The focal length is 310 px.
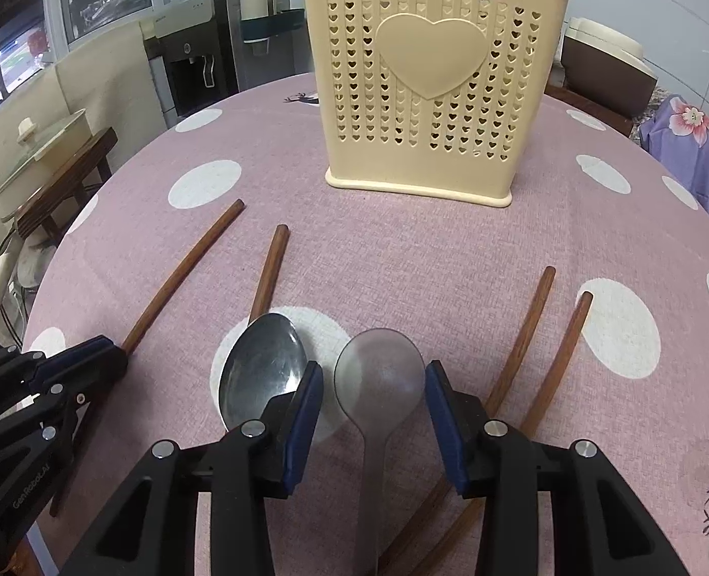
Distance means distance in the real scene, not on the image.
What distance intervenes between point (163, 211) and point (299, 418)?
0.21 meters

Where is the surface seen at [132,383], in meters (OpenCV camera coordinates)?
(-0.117, 0.049, 0.128)

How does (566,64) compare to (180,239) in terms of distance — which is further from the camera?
(566,64)

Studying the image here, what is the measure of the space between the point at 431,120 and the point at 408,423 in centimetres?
15.7

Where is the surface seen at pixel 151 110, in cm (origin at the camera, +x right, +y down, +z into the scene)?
(-66.8, -57.2, 73.2)

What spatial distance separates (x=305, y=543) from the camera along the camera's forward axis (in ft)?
0.28

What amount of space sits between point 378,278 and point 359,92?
107 mm

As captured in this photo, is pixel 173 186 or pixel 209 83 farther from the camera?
pixel 209 83

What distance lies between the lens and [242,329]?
0.14 meters

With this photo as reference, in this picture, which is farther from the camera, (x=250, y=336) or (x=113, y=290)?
(x=113, y=290)

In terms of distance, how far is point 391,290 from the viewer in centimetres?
15.5

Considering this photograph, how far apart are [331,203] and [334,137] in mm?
43

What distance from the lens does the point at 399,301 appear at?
15.1cm

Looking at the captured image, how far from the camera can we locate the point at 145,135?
759 mm

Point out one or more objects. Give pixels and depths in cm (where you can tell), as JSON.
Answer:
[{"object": "clear plastic spoon", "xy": [378, 374]}, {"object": "cream perforated holder", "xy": [429, 90], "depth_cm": 14.1}, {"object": "steel spoon", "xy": [261, 364], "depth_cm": 11.8}]

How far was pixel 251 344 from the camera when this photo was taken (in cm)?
12.2

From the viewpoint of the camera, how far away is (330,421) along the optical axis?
11.7 cm

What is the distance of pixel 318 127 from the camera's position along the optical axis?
27.7 cm
